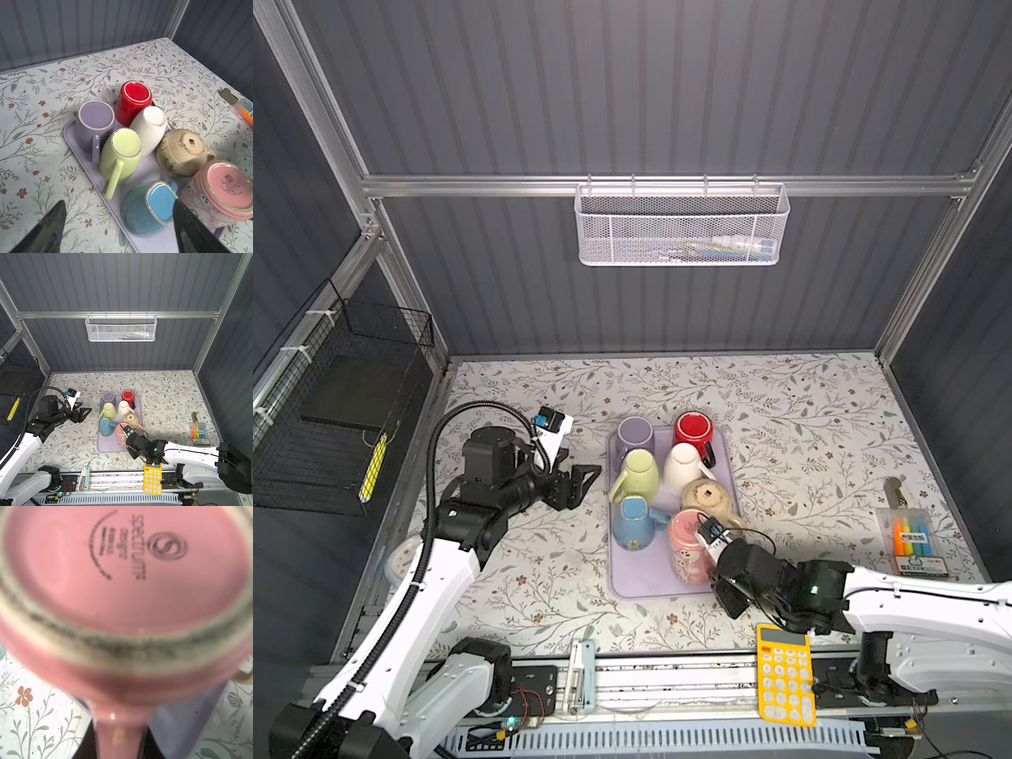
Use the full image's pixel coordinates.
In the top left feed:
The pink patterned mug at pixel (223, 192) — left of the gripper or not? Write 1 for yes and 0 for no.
0

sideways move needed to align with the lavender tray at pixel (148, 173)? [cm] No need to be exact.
right by 7

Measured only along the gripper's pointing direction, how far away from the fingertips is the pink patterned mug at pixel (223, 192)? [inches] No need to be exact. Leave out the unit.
3

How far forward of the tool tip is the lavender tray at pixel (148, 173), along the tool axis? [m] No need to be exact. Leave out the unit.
0.19

